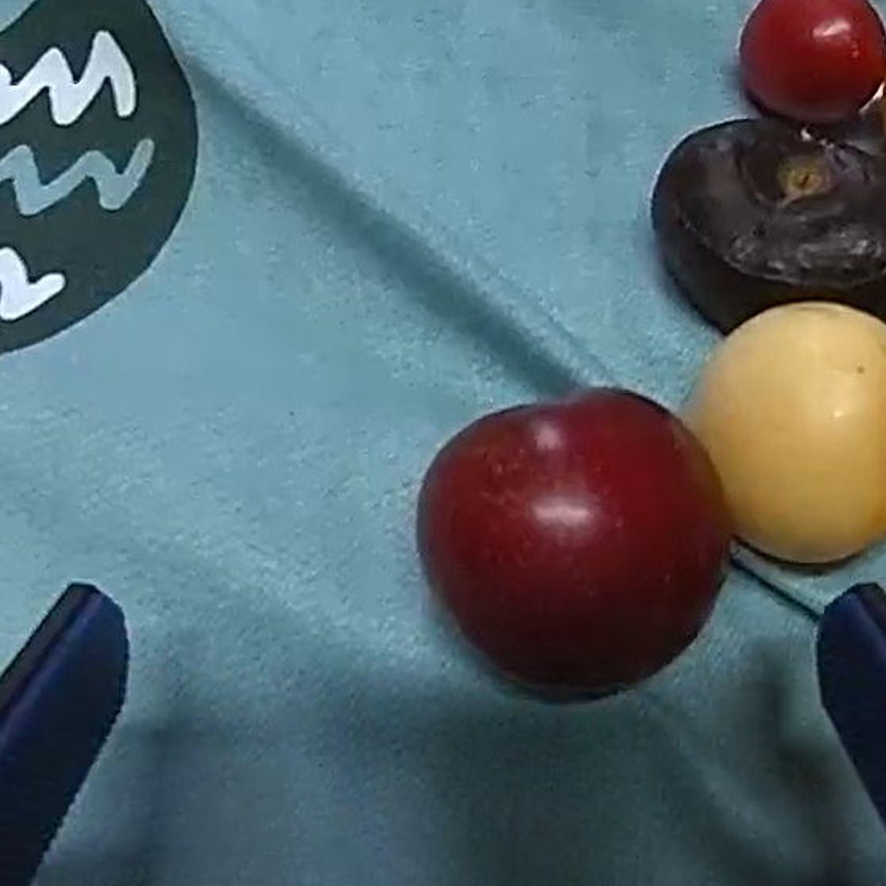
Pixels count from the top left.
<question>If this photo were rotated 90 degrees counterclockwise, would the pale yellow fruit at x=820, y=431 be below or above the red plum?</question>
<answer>above</answer>
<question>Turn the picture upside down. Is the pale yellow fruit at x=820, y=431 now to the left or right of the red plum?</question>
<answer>left</answer>
